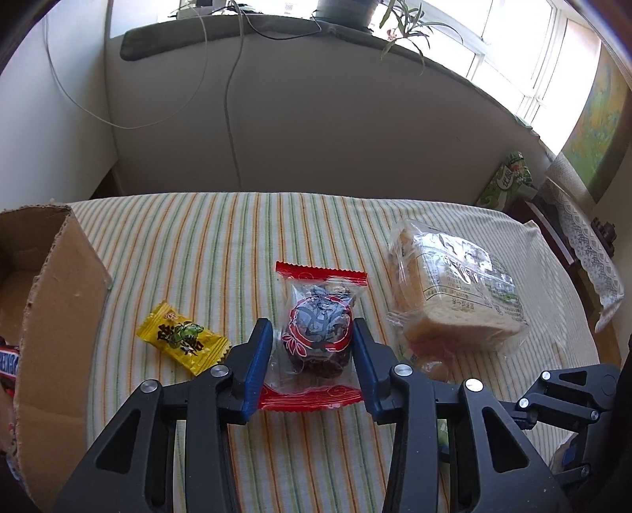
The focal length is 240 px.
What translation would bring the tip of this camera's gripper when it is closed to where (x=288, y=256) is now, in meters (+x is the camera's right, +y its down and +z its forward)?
(-0.016, -0.039, 0.036)

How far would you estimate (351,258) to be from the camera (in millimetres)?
178

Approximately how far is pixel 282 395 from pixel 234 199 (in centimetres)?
15.8

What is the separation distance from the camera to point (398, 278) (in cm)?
15.7

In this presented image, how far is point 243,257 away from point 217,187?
467mm

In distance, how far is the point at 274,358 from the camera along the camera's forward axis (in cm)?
10.8

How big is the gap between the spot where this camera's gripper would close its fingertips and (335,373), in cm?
3.4

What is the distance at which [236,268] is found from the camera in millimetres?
153

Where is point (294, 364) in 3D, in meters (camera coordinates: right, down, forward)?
(-0.008, 0.046, 0.104)

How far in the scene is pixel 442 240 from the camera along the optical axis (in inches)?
5.96

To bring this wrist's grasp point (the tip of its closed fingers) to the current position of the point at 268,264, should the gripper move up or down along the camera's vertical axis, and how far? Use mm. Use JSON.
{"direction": "up", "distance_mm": 34}

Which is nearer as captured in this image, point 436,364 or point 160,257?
point 436,364

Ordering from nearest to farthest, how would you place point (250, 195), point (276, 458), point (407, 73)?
point (276, 458) → point (250, 195) → point (407, 73)

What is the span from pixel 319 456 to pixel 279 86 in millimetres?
542

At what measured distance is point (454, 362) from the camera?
0.457 feet

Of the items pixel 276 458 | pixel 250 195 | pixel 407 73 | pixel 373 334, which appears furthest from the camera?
pixel 407 73

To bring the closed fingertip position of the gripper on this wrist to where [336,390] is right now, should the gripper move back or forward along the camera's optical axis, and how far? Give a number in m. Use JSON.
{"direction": "back", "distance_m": 0.031}

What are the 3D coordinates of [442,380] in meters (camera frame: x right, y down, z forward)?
(0.078, 0.070, 0.117)

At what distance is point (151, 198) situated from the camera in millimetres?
177

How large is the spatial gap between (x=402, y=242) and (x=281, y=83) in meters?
0.426

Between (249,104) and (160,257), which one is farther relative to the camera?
(249,104)

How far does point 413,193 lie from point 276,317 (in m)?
0.697

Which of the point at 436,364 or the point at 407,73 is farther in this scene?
the point at 407,73

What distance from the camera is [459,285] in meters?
0.126

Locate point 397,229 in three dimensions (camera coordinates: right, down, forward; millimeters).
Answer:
(76, -29, 204)

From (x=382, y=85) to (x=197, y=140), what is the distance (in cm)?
42.6

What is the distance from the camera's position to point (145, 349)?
0.350 ft
